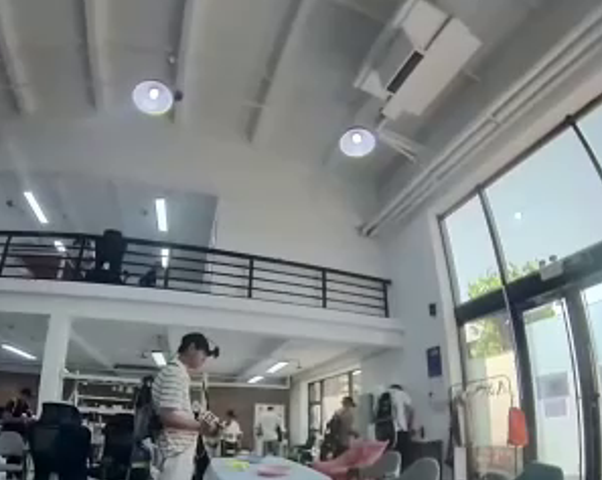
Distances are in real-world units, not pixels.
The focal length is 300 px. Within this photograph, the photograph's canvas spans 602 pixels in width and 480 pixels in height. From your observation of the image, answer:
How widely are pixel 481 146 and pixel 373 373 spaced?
4399mm

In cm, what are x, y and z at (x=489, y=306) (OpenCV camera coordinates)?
(272.3, 79.5, 401.0)

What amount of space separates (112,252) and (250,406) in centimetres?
420.3

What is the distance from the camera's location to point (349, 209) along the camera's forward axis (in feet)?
21.87

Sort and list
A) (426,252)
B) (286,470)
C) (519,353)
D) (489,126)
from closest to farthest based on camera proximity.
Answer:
1. (286,470)
2. (519,353)
3. (489,126)
4. (426,252)

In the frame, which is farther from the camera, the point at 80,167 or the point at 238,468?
the point at 80,167

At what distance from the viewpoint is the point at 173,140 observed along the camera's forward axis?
236.11 inches

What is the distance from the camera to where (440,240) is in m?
5.31

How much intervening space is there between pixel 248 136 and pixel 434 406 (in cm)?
599.0

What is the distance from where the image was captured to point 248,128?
625.1 centimetres

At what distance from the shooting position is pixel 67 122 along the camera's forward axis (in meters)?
5.31

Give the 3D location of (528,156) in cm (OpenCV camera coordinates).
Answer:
(326.8, -143.4, 418.8)

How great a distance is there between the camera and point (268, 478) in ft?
4.55

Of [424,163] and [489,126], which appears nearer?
[489,126]

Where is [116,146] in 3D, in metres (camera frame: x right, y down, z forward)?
(-3.420, -1.977, 5.587)

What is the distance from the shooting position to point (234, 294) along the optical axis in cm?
487.4

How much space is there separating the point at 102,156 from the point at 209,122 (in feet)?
6.94

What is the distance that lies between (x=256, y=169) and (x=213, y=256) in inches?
84.83

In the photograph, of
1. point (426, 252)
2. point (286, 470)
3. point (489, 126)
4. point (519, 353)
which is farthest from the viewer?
point (426, 252)

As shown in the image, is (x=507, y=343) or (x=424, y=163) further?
(x=424, y=163)

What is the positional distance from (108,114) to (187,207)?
2.38 meters

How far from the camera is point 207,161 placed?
20.035 feet

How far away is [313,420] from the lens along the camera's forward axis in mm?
5863
